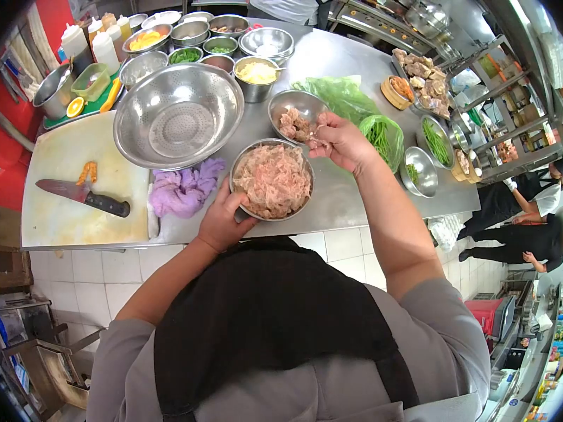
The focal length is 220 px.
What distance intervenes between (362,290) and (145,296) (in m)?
0.308

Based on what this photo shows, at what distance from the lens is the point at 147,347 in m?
0.150

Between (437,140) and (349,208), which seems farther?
(437,140)

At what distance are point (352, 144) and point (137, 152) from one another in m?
0.400

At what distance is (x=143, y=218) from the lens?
0.385 metres

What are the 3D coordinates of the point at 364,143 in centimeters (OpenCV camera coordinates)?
(14.1, -11.5, 33.7)

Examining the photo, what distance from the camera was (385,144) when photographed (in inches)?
23.82

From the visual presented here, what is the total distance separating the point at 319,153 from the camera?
15.78 inches

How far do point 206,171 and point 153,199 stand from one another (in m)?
0.132

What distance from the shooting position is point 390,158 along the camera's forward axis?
1.992 feet

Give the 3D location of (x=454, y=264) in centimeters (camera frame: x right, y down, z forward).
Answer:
(183.1, 55.8, 170.4)

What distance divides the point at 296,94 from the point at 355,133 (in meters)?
0.220

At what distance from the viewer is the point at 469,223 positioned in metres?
1.301

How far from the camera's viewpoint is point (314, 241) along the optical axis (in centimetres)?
137.5

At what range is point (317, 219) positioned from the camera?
0.517 m

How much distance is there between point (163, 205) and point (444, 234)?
1.576 meters

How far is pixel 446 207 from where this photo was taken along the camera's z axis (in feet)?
3.259

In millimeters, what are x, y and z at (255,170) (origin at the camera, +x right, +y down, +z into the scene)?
(-51, -79, 413)

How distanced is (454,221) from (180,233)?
5.535ft
